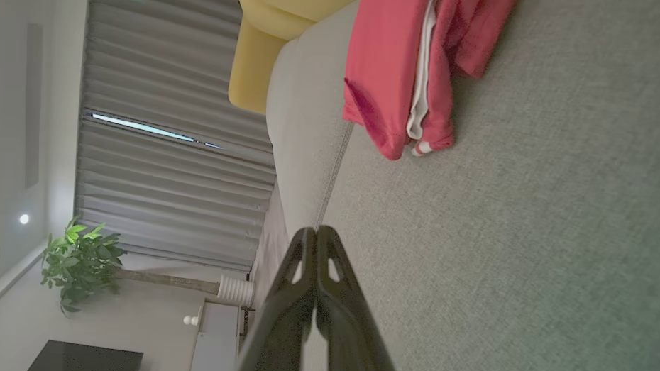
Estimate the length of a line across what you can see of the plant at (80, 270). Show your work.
Actual span ≈ 70.2 cm
Edge pixels: (73, 311), (87, 233)
Span in pixels = √((87 - 73)² + (311 - 233)²) = 79 px
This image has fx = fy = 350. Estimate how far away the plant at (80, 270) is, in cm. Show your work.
Distance from the camera = focal length · actual span / span in pixels = 350 · 70.2 / 79 = 311.0 cm
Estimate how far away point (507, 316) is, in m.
0.15
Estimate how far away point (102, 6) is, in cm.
301.7
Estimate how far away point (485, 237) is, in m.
0.17
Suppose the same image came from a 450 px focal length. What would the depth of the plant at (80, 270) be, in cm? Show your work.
Distance from the camera = focal length · actual span / span in pixels = 450 · 70.2 / 79 = 399.9 cm
